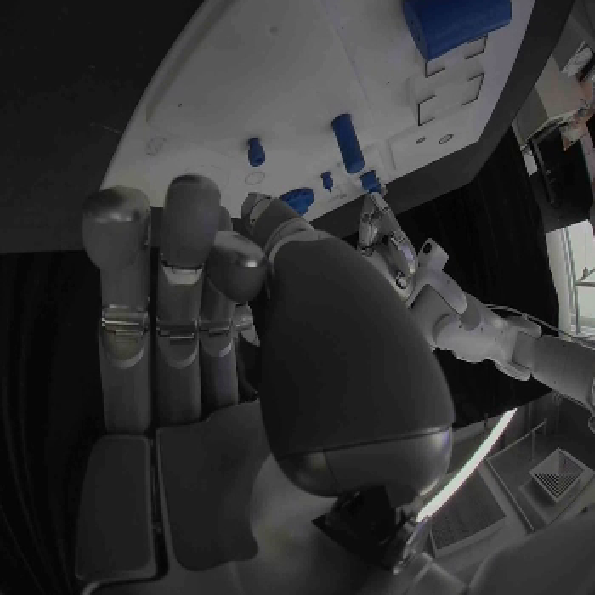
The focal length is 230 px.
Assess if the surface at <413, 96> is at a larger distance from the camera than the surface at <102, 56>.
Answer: yes
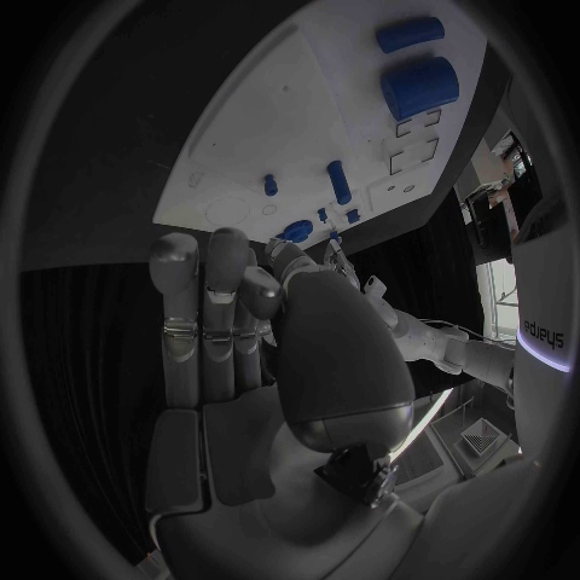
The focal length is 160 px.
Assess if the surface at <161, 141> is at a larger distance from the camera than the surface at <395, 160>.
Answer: no
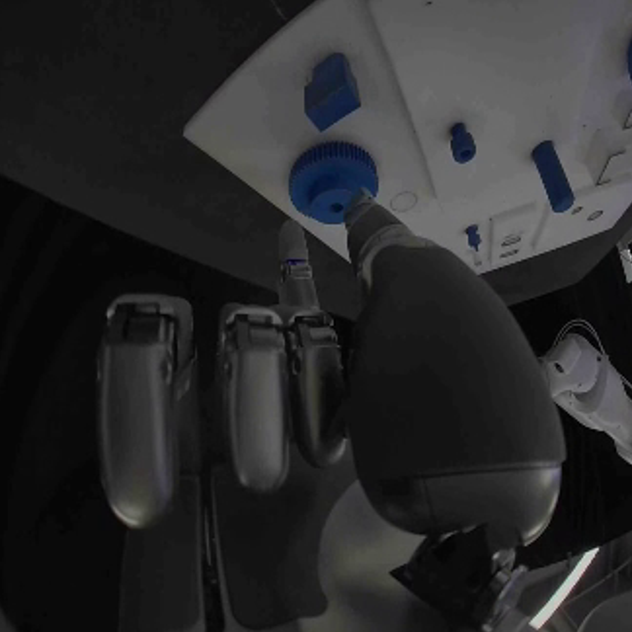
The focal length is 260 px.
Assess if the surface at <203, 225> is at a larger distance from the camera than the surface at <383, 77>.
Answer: yes
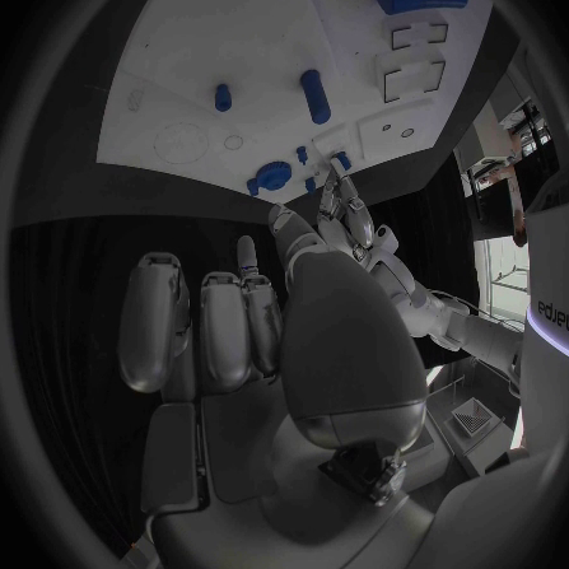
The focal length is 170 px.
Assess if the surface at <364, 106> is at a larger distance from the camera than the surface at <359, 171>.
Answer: no
